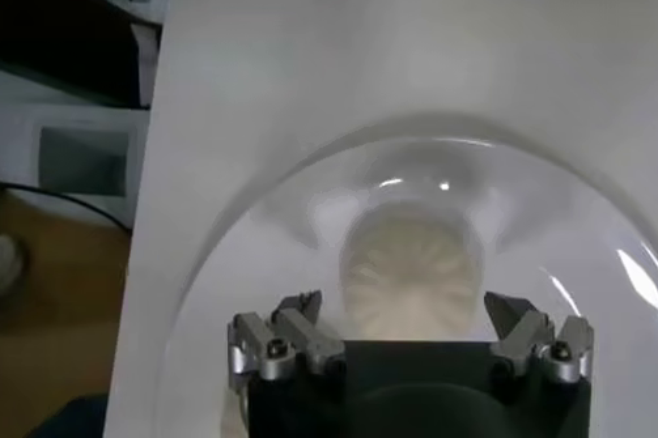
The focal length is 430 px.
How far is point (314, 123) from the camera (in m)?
0.29
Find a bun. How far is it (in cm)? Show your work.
Position in the image: (412, 273)
Endpoints: (343, 278), (479, 278)
Span in the image = 479 - 343 = 136 px
Real span ≈ 8.6 cm
Depth = focal length × real span / span in the image = 430 × 8.6 / 136 = 27.2 cm
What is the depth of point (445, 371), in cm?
14.8
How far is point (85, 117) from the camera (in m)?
0.79
